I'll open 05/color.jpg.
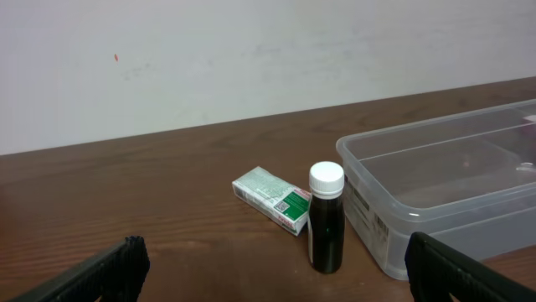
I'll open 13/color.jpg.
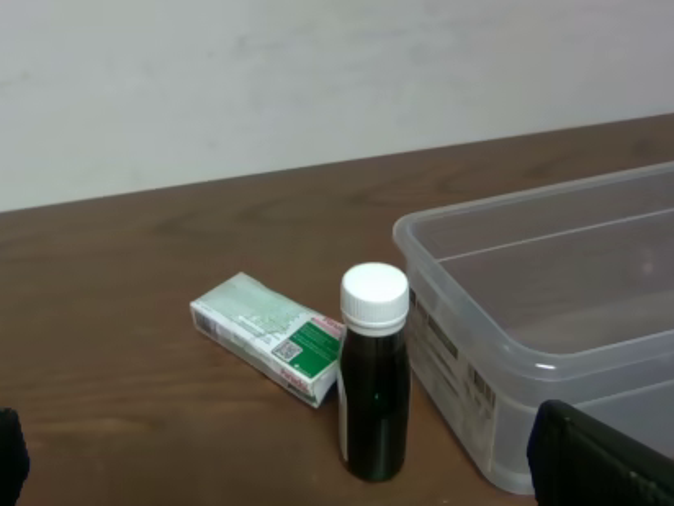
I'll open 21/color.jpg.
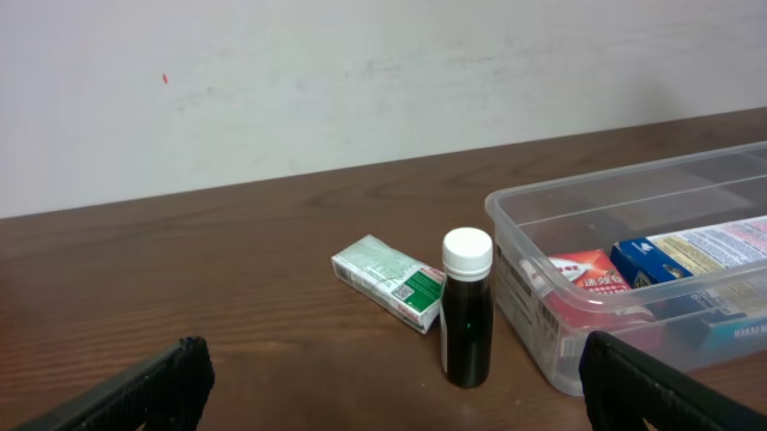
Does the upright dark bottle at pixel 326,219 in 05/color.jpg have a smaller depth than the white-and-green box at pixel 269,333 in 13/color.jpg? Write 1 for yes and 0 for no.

1

